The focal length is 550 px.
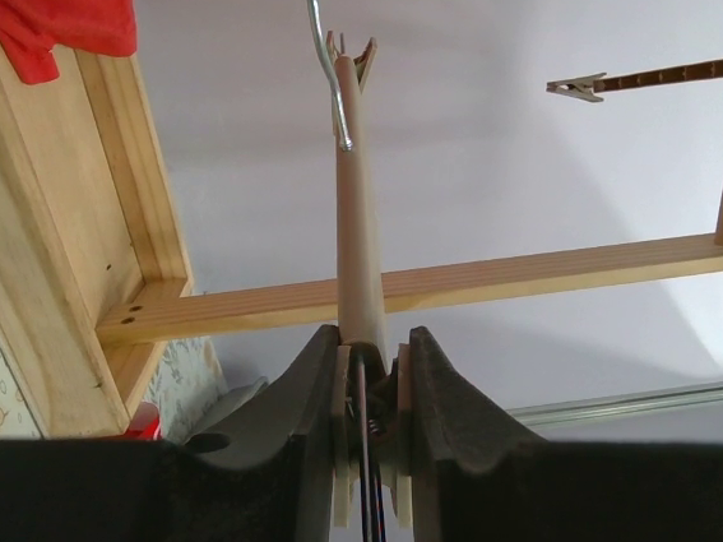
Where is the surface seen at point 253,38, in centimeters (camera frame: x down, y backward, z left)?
(-25.3, -60.0, 11.8)

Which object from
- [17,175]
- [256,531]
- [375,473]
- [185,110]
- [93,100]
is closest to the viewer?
[256,531]

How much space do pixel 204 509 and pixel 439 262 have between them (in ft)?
2.511

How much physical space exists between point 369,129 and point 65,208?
359 millimetres

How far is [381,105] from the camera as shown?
0.654 meters

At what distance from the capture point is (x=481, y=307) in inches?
33.90

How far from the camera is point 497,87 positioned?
64.8cm

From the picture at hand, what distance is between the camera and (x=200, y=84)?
0.628 m

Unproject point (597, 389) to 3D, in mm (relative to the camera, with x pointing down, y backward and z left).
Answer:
(221, -1002, -440)

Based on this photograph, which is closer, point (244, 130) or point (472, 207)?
point (244, 130)

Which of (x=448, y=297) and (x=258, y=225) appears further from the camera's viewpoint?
(x=258, y=225)

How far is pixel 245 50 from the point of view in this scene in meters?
0.607

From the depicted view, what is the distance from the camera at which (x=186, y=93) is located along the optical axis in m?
0.632

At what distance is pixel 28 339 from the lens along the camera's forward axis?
13.60 inches

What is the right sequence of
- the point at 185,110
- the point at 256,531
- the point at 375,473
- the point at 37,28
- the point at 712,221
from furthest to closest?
the point at 712,221
the point at 185,110
the point at 37,28
the point at 375,473
the point at 256,531

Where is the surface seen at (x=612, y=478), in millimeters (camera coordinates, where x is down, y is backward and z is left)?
(12, -32, -15)

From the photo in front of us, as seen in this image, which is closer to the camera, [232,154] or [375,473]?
[375,473]

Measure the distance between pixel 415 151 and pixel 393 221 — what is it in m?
0.106

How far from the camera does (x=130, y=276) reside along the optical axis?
539 millimetres

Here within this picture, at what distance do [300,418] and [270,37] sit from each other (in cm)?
59.1

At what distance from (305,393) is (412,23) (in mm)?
584

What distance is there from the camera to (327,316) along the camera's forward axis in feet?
1.502

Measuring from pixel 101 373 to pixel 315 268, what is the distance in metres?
0.449
